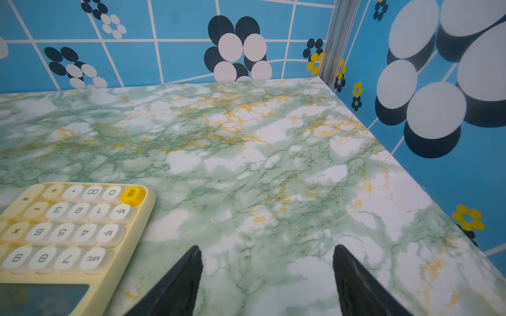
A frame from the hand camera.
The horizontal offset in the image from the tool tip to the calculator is 6.4 inches to the left.
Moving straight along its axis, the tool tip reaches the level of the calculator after 2.0 inches.
